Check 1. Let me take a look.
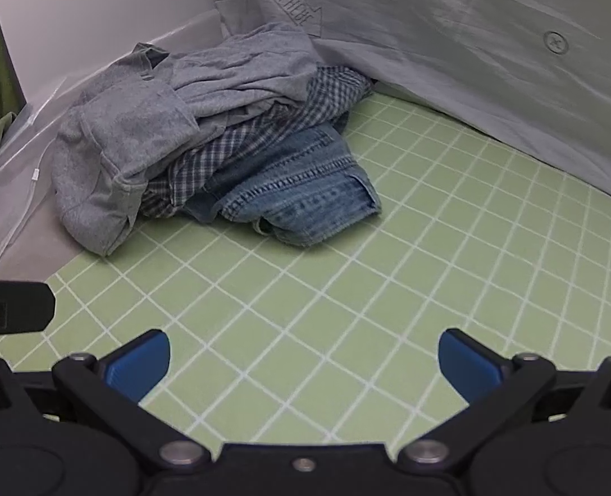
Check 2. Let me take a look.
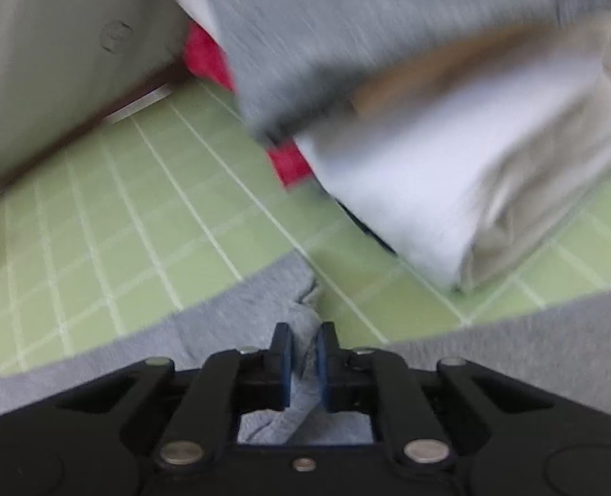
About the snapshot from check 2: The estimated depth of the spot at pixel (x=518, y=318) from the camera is one hundred ninety-two millimetres.
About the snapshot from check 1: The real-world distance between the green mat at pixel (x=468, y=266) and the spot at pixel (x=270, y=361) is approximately one hundred eighty-eight millimetres.
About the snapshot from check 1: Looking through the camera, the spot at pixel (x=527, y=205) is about four hundred four millimetres away.
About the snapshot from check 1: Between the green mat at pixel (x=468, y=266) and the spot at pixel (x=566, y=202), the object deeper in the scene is the spot at pixel (x=566, y=202).
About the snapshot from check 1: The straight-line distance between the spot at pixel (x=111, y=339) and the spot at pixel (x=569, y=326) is three hundred seventy-five millimetres.
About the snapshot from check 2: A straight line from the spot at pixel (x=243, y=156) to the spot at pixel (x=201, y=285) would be one hundred fourteen millimetres long.
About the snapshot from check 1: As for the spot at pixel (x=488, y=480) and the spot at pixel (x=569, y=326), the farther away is the spot at pixel (x=569, y=326).
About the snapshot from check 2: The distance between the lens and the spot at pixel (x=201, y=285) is two hundred thirty-five millimetres.
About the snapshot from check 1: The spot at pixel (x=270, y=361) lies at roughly two hundred ninety-three millimetres from the camera.
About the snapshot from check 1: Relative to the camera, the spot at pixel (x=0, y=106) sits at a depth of four hundred forty-three millimetres.
